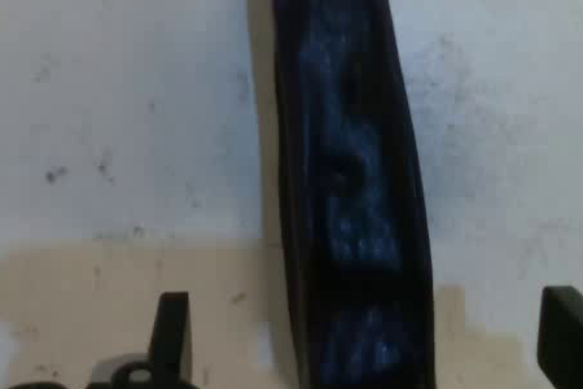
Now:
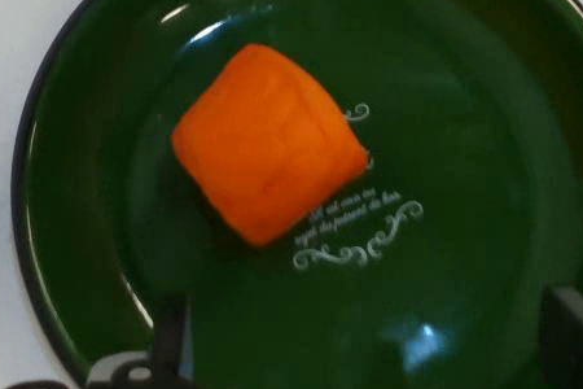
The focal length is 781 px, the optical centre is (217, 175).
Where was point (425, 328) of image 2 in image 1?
out of view
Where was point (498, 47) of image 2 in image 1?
out of view
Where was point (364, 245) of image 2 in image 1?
out of view
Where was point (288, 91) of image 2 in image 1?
out of view
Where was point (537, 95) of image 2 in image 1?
out of view
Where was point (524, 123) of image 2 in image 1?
out of view
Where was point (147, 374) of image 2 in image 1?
on the gripper
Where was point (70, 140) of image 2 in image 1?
out of view
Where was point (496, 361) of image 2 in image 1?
out of view
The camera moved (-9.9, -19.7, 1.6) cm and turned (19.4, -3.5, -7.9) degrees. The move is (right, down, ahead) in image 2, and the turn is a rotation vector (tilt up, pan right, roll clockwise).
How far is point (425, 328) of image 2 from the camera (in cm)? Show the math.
Same point in image 1: out of view, so can't triangulate
Estimated depth ≈ 28.1 cm
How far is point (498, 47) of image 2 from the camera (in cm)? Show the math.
Same point in image 1: out of view, so can't triangulate
Estimated depth ≈ 30.9 cm
